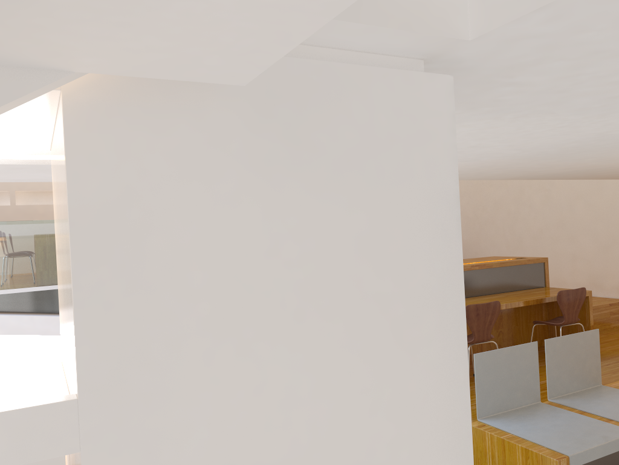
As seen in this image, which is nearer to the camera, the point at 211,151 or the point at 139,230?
the point at 139,230

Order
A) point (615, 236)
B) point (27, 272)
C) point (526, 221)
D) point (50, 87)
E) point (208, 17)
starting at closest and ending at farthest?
point (208, 17), point (50, 87), point (27, 272), point (615, 236), point (526, 221)

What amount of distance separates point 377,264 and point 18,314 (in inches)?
257

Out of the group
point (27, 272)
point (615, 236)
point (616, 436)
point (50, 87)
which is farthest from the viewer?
point (615, 236)

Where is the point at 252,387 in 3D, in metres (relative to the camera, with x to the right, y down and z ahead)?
(-0.06, 0.16, 0.56)

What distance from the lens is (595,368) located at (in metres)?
3.12

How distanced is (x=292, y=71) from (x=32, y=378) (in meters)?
0.52

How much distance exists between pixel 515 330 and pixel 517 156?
4044 millimetres

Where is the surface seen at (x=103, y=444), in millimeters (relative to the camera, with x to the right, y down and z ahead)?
(-190, 195, 496)

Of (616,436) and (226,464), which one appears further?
(616,436)

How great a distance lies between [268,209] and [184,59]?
0.63ft

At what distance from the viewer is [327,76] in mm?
614

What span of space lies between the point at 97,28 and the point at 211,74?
130 mm

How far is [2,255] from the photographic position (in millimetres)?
6014

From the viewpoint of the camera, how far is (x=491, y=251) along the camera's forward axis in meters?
8.31

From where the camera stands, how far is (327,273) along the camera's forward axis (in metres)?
0.61

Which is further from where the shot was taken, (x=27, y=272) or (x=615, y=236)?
(x=615, y=236)

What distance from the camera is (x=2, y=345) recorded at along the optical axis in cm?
942

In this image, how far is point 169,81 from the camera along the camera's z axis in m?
0.53

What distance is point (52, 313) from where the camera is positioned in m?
6.46

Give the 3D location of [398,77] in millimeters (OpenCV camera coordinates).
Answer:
(109, -190, 661)

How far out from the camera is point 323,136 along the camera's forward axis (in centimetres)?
61

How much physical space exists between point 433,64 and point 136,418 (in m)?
0.58
